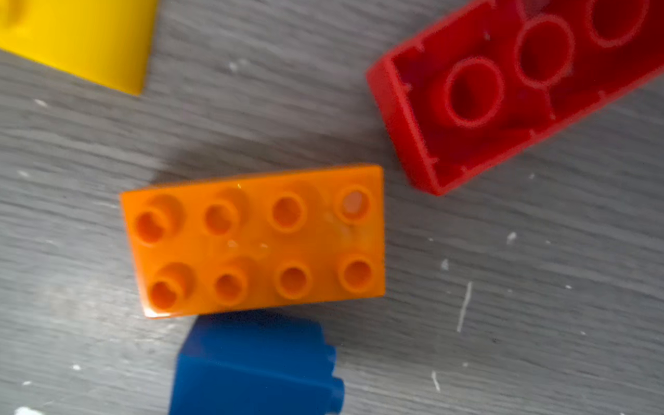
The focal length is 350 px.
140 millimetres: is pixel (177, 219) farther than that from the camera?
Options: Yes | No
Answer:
No
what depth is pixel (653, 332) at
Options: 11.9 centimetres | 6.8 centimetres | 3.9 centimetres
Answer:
11.9 centimetres
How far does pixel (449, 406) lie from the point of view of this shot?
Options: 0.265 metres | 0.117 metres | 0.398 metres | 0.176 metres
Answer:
0.117 metres
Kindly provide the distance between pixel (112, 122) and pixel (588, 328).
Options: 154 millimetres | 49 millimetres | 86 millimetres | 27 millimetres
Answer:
154 millimetres
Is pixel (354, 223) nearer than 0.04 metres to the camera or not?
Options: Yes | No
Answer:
No
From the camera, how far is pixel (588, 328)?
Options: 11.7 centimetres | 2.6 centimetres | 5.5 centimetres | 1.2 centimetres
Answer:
11.7 centimetres
